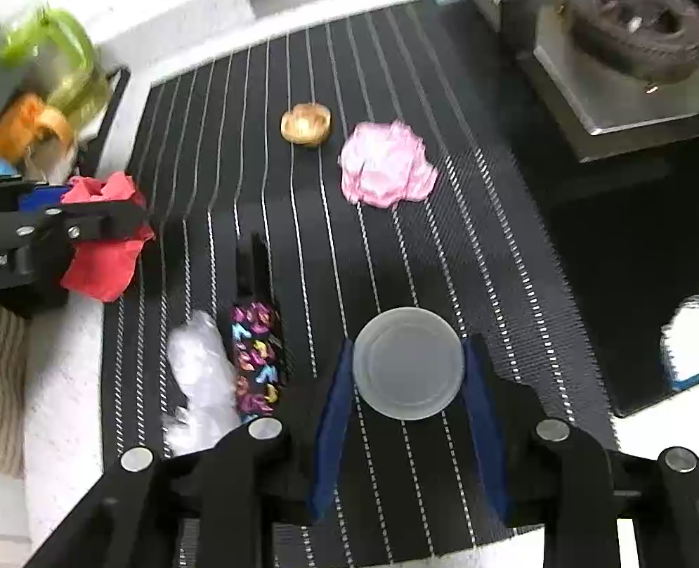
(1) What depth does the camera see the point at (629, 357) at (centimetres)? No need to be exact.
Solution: Around 18 cm
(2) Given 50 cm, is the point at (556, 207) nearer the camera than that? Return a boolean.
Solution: True
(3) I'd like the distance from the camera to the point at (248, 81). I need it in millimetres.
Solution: Around 348 mm
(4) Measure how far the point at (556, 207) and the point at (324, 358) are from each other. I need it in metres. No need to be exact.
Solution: Around 0.15 m
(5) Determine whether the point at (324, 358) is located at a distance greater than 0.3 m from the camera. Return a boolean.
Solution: False
